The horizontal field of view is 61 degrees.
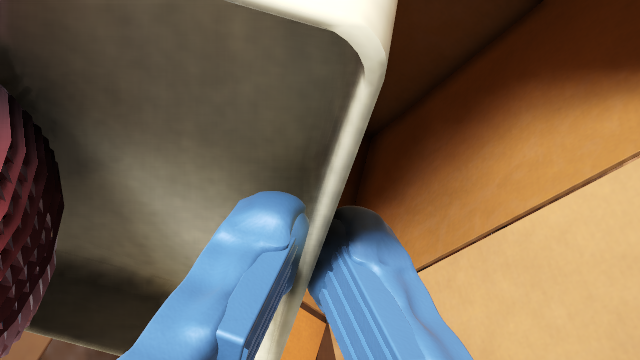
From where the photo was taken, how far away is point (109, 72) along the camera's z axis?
0.359ft

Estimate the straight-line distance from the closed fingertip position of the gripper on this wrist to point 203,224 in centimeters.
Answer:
3.4

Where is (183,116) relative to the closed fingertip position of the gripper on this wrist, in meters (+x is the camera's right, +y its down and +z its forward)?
(-0.026, -0.026, -0.008)

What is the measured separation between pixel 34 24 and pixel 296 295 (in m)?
0.074

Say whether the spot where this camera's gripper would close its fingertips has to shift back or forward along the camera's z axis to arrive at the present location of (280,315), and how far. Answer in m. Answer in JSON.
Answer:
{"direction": "forward", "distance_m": 0.024}

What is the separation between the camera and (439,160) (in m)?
0.724

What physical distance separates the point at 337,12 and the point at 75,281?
14.1 cm

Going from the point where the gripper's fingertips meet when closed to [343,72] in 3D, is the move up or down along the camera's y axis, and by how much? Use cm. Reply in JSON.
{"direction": "up", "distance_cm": 3.2}

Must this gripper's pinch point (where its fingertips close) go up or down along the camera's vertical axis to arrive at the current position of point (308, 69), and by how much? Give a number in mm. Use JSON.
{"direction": "up", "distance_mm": 33}

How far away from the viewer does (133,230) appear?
0.151 m

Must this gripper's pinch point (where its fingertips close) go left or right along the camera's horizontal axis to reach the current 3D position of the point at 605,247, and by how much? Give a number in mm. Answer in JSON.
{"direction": "right", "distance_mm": 242}

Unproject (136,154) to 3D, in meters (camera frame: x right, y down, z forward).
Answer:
(-0.043, -0.006, 0.127)

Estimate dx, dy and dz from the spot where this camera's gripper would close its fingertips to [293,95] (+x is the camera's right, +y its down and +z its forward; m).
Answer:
(-0.002, -0.029, -0.017)

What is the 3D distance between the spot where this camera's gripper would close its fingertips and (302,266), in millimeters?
14

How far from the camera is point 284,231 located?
0.342 feet

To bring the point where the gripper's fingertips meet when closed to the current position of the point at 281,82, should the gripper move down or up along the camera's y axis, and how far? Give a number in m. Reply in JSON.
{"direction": "up", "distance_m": 0.031}

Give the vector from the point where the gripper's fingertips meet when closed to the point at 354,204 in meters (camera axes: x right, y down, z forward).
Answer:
(0.058, 0.026, 0.747)

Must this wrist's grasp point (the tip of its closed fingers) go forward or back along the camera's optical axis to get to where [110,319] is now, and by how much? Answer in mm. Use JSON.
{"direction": "forward", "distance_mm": 43}

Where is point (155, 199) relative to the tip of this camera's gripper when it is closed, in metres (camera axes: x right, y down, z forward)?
(-0.039, -0.008, 0.016)

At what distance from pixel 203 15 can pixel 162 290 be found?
0.341 ft
